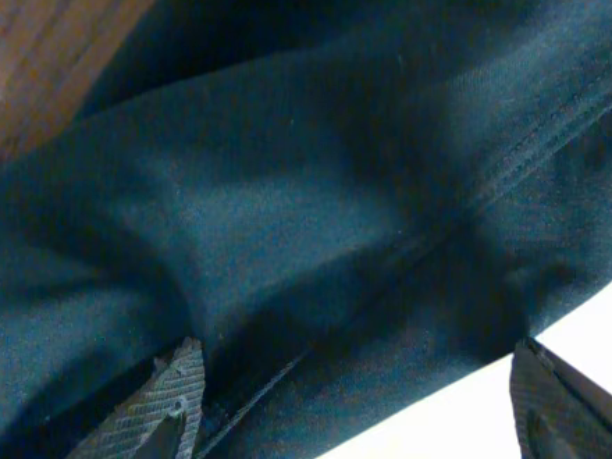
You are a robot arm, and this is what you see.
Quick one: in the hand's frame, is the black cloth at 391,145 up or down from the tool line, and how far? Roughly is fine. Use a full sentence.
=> The up/down offset of the black cloth at 391,145 from the tool axis, in the tool frame, is 0.04 m up.
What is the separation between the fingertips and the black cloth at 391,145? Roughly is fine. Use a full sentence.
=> Right now, the black cloth at 391,145 is 0.05 m from the gripper tips.
